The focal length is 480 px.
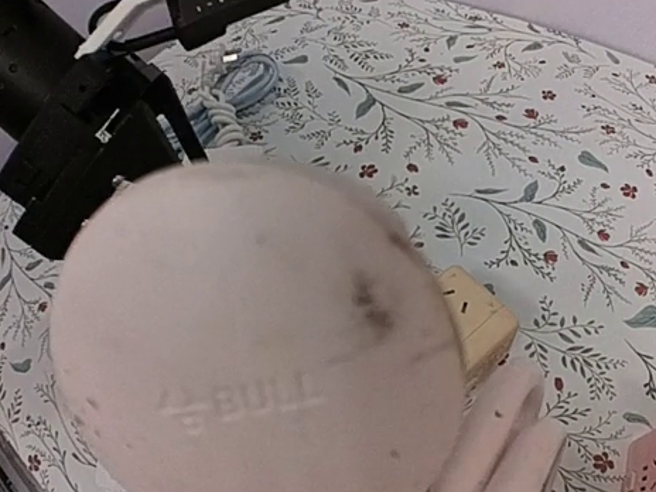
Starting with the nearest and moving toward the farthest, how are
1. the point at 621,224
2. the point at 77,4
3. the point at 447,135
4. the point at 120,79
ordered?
the point at 120,79, the point at 621,224, the point at 447,135, the point at 77,4

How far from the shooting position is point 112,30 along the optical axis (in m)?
0.172

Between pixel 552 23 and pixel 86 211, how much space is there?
0.576 metres

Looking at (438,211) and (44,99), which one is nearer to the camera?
(44,99)

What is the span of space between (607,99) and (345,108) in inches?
10.96

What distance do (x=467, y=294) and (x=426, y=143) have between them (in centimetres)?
19.7

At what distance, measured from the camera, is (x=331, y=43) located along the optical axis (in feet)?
1.823

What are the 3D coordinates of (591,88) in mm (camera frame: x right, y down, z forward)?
(281, -169, 443)

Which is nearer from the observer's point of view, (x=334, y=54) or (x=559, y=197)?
(x=559, y=197)

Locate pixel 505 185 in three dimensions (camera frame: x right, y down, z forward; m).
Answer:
(0.150, -0.051, 0.388)

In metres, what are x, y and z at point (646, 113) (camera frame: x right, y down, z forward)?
(0.329, -0.137, 0.410)

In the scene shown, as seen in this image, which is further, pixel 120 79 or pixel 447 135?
pixel 447 135

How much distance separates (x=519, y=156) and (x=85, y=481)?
0.448m

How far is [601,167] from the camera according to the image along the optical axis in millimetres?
382

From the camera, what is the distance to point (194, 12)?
18.4cm

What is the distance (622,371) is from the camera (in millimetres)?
281

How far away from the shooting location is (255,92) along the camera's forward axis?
487mm

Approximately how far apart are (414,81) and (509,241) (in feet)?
0.728

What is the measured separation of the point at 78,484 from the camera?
0.299 metres

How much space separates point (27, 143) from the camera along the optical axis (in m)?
0.155

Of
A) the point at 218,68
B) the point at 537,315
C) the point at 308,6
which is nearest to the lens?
the point at 537,315

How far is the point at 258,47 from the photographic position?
0.577m

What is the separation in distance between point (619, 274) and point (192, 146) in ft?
1.040
